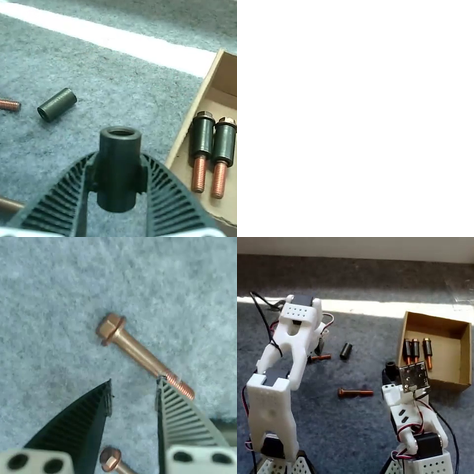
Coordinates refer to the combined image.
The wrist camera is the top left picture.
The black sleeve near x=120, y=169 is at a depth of 0.113 meters.
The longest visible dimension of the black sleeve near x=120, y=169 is 0.040 meters.
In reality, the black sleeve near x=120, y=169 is 0.022 meters wide.
